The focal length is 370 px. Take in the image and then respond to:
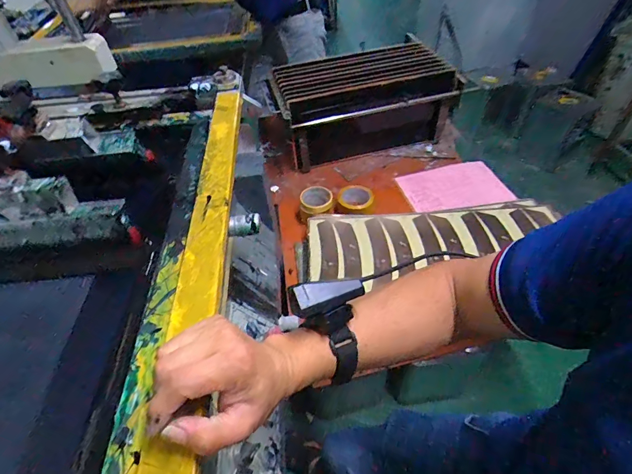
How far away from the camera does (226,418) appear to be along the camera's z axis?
26.7 centimetres

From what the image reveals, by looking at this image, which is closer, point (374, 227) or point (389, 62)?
point (374, 227)

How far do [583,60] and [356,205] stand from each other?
1433 millimetres

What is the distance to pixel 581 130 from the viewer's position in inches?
70.93

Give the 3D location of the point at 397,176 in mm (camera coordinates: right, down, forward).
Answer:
(256, -191, 1164)

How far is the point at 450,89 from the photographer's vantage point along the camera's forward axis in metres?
1.081

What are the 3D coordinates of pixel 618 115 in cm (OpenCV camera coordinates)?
(148.0, -59.7, 180.1)

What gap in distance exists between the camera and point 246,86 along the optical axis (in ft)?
4.828

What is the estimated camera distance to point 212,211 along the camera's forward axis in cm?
44.0

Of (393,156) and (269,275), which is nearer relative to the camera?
(269,275)

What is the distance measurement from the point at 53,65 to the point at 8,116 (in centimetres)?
31.2

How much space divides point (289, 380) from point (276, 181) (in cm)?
90.7

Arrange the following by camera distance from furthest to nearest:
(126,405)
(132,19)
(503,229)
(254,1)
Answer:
(132,19) > (254,1) > (503,229) > (126,405)

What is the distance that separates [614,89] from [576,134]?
23.3 centimetres

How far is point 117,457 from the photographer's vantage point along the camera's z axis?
0.292 m

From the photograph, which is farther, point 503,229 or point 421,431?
point 503,229

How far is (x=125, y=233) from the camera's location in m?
0.451

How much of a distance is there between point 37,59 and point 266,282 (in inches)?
22.51

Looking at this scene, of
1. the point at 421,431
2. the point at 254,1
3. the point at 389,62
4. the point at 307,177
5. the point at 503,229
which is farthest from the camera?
the point at 254,1

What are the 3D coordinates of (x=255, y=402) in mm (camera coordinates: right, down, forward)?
(-46, 126, 279)

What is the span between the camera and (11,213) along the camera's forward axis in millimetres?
414

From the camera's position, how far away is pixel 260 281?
71.7 centimetres

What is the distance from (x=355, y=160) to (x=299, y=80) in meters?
0.305
